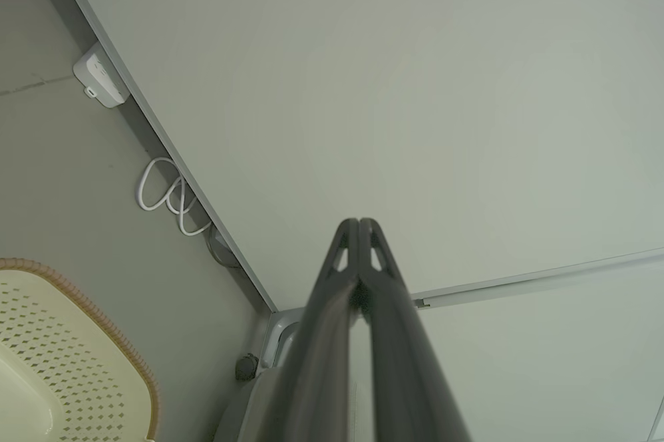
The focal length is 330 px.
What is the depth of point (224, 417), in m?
0.668
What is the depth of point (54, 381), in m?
0.401
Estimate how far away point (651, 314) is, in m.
0.916
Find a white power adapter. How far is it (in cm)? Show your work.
Pixel: (94, 70)
Edge pixels: (85, 87), (115, 68)
Size in the image = sqrt((115 - 85)^2 + (87 - 68)^2) = 36 px
True size ≈ 6.2 cm
Distance from the camera = focal length * true size / size in the image = 330 * 6.2 / 36 = 56.8 cm
